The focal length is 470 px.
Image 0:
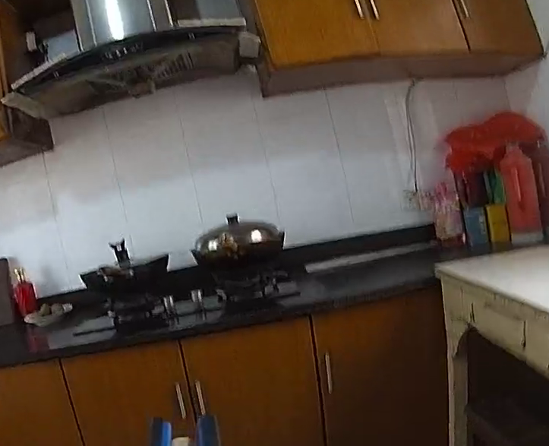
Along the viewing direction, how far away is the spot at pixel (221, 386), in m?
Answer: 1.26
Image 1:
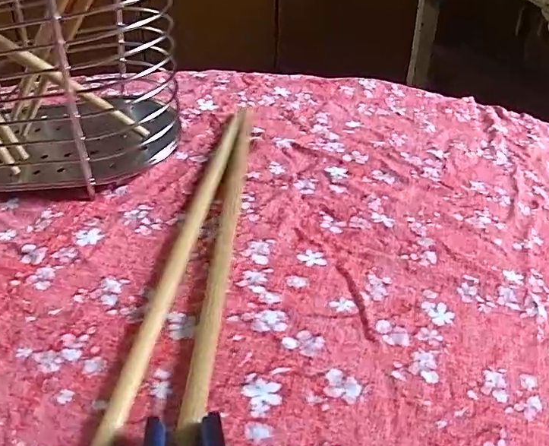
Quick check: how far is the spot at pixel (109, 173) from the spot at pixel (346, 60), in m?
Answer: 1.28
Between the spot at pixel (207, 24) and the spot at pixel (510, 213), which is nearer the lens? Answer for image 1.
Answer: spot at pixel (510, 213)
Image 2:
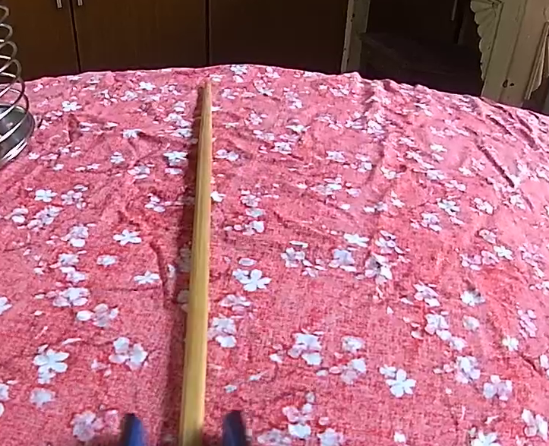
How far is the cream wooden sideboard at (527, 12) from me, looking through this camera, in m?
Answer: 0.54
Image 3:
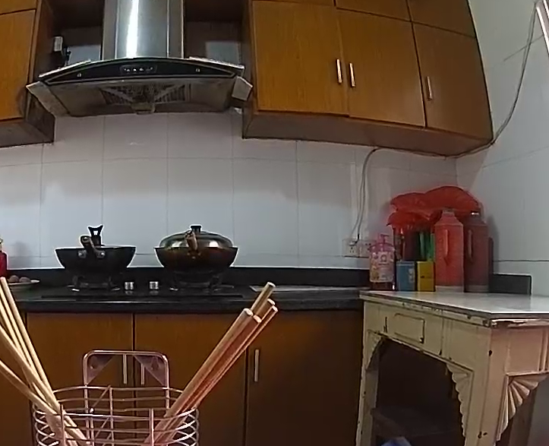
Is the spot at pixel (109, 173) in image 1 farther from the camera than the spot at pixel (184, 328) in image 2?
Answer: Yes.
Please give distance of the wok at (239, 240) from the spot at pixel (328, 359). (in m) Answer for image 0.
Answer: 0.46
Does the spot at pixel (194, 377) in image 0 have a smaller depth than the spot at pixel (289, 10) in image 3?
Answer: Yes.
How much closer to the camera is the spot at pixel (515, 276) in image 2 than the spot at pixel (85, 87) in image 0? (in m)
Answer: 1.30
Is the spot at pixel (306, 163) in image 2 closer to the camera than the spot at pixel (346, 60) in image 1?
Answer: Yes.
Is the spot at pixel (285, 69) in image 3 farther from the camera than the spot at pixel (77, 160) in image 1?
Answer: Yes.
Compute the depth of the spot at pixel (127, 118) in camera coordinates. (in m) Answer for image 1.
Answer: 0.22
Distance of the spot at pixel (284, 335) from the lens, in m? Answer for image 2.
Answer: 0.15
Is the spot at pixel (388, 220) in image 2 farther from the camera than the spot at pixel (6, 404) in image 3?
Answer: No.
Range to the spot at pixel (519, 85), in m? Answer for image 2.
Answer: 0.62
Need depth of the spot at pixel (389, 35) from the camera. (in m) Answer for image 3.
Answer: 1.94
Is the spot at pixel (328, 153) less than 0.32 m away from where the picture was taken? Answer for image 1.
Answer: Yes.
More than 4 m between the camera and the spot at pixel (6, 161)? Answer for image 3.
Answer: No.
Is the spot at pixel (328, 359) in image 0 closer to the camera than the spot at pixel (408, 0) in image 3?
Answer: Yes.
